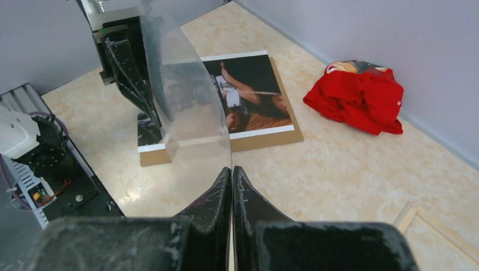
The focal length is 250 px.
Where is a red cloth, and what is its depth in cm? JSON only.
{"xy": [356, 99], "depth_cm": 63.4}
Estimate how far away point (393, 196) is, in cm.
57.1
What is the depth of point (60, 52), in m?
0.67
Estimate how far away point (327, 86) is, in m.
0.63
